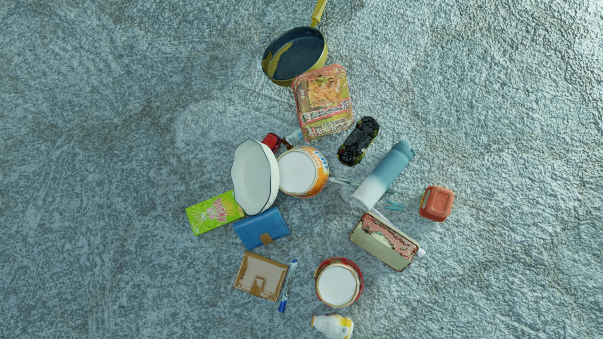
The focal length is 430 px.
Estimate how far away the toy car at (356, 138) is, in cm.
122.1
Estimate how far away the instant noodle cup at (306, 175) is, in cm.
117.8
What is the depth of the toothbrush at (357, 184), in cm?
121.4
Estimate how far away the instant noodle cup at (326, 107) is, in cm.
119.6
